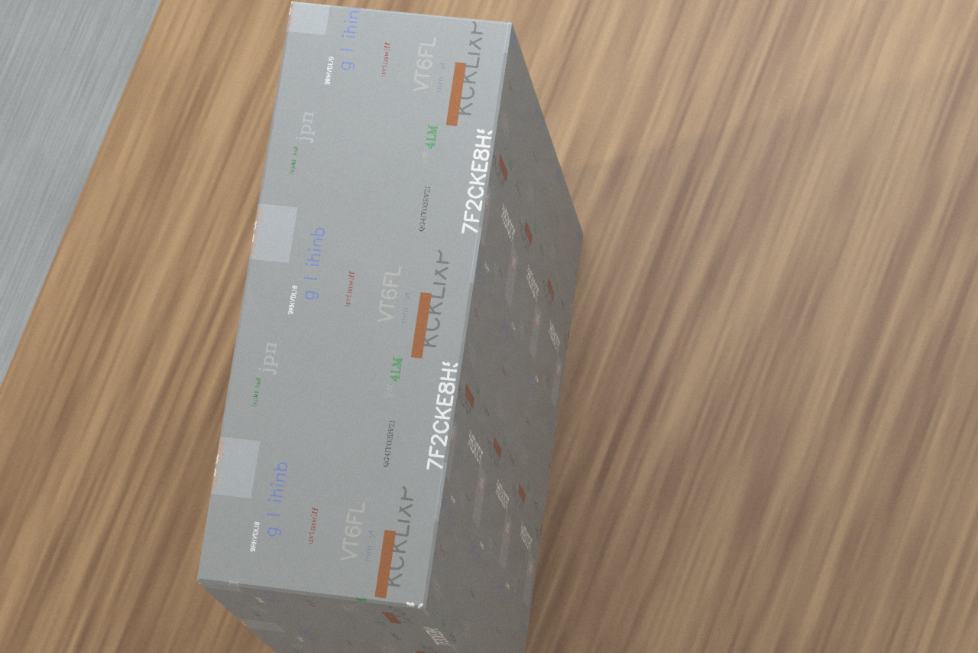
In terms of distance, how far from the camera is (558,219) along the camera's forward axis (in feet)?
3.59

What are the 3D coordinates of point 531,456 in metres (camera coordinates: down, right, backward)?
(0.040, 0.013, -1.091)

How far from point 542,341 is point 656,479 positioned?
0.07 meters

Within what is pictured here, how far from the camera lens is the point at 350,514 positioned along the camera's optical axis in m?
0.93

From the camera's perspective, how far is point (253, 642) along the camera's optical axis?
1.14m

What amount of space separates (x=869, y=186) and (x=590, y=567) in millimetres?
156

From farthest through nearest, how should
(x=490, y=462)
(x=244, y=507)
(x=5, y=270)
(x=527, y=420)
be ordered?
(x=5, y=270)
(x=527, y=420)
(x=490, y=462)
(x=244, y=507)

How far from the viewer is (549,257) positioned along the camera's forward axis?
108.3cm

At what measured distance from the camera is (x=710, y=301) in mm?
1149

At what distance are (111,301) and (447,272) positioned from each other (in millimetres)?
260

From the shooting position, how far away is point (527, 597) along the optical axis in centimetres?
111.9

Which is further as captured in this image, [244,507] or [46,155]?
[46,155]

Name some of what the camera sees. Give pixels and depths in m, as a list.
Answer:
- box (395,344): 0.937 m

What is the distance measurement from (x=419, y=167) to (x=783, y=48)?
9.95 inches

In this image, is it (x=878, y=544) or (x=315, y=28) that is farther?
(x=878, y=544)

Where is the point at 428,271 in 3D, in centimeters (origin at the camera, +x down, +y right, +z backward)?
(-1.5, -1.6, -94.1)

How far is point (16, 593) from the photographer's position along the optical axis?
45.35 inches

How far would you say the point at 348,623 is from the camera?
96.3 cm
